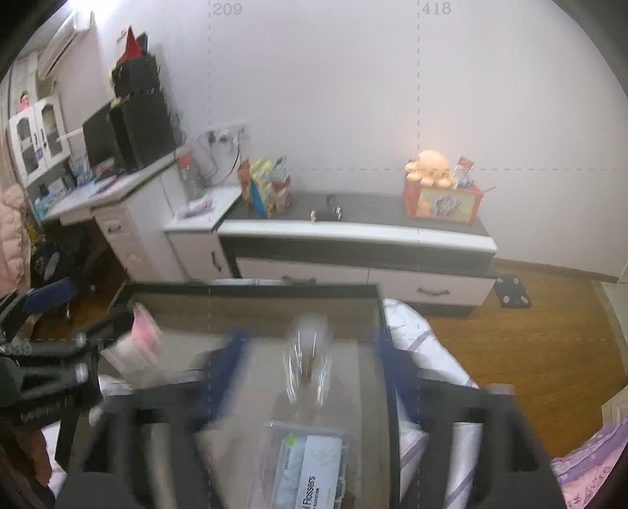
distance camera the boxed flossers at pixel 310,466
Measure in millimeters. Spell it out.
one hundred twelve millimetres

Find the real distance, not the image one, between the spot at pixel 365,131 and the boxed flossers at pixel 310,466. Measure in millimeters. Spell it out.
one thousand ninety-two millimetres

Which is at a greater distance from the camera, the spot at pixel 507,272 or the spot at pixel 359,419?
the spot at pixel 507,272

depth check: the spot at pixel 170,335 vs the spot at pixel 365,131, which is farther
the spot at pixel 365,131

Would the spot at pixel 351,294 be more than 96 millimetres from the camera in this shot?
yes

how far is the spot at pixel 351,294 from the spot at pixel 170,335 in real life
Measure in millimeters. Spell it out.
one hundred ninety-six millimetres

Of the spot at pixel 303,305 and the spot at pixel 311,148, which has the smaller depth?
the spot at pixel 303,305

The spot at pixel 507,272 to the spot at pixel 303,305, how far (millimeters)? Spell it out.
one thousand five hundred thirty millimetres

